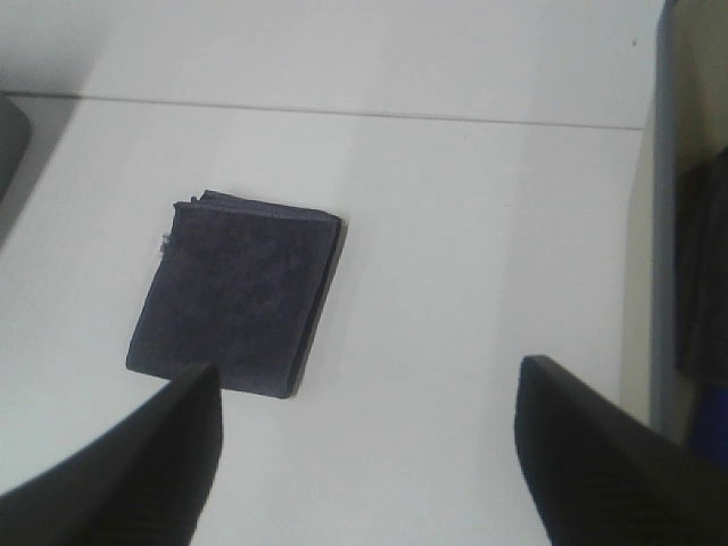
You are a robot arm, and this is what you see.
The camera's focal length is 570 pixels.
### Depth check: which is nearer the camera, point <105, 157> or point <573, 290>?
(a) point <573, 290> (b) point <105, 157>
(a) point <573, 290>

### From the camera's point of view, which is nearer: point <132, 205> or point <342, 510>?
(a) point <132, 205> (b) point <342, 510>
(b) point <342, 510>

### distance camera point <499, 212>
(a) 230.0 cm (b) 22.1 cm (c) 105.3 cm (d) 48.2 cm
(d) 48.2 cm

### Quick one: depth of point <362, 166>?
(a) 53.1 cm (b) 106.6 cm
(a) 53.1 cm

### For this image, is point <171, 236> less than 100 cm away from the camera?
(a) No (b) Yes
(b) Yes

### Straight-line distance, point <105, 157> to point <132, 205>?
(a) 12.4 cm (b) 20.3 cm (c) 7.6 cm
(c) 7.6 cm

